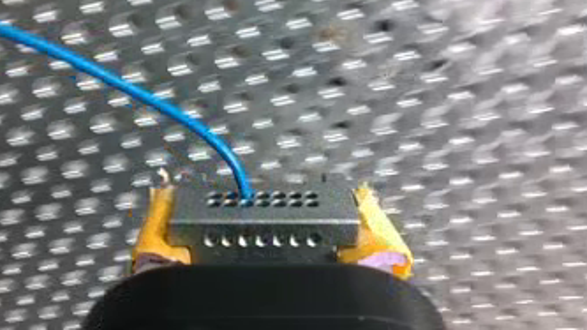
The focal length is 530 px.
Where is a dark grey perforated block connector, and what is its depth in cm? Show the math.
Location: (286, 226)
Opposite edges: (171, 221), (356, 221)
Apparent size = 356 - 171 = 185 px
True size ≈ 3.9 cm
Distance = focal length * true size / apparent size = 530 * 3.9 / 185 = 11.2 cm
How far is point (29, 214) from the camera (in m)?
0.26
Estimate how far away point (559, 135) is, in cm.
21.9
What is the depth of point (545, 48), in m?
0.20
